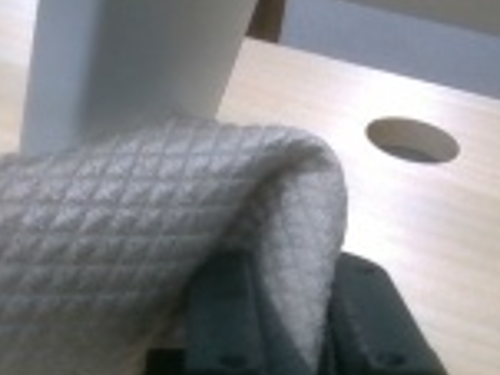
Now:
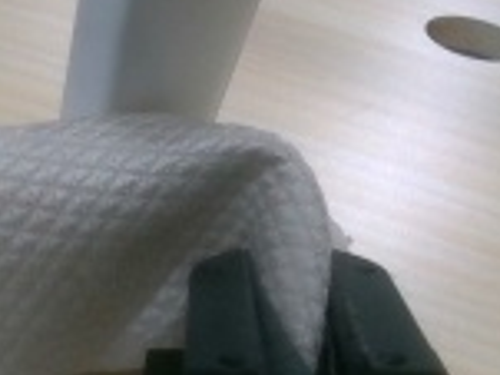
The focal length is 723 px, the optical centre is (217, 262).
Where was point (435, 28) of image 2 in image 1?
[374, 130]
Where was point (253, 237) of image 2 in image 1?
moved
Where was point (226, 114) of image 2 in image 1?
hidden
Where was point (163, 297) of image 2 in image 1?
out of view
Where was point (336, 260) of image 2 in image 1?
on the gripper
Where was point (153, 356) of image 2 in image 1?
on the gripper
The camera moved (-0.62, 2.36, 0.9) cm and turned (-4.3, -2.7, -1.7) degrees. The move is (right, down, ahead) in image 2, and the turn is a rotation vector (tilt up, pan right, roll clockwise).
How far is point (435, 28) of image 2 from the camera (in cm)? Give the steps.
Same point in image 1: (374, 130)
Lens distortion: small
With the camera's turn undone = (374, 130) rotated by (4.3, 2.7, 1.7) degrees = (418, 77)
Shift in y = 77 - 28 = 49 px
Pixels from centre = 77 - 262 = -185 px
Depth = (focal length * move down - pixels from centre * move ahead) / shift = (723 * 2.36 - (-185) * 0.9) / 49 = (1706.28 - (-166.5)) / 49 = 1872.78 / 49 = 38.2 cm
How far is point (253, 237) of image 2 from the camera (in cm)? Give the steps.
Same point in image 1: it moved, so can't triangulate
Depth by eye: about 10.0 cm
